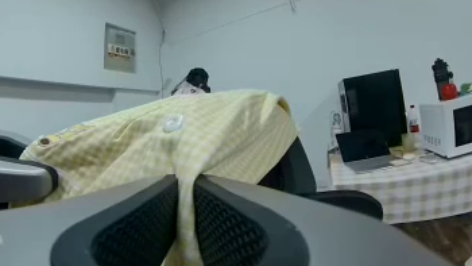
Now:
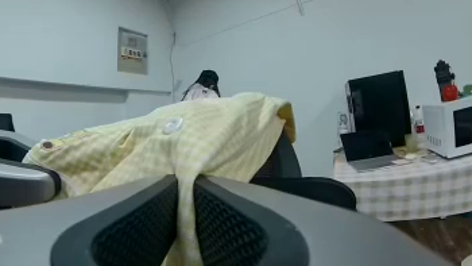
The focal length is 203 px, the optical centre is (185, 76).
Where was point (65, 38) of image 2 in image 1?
[49, 34]
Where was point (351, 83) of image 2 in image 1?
[345, 81]
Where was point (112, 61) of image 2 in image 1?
[99, 58]
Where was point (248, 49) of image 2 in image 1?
[239, 47]
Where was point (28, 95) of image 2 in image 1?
[17, 94]
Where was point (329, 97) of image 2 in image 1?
[322, 96]
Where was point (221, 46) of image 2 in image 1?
[212, 44]
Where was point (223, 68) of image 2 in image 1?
[212, 66]
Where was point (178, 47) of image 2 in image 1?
[167, 45]
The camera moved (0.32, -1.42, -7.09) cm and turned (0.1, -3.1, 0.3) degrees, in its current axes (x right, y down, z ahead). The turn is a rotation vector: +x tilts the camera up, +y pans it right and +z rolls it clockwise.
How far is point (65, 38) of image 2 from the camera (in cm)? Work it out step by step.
In image 1: (49, 34)
Lens distortion: too large to triangulate
Estimated depth ≈ 189.9 cm
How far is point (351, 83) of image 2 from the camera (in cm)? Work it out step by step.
In image 1: (345, 81)
Lens distortion: too large to triangulate
Estimated depth ≈ 116.3 cm
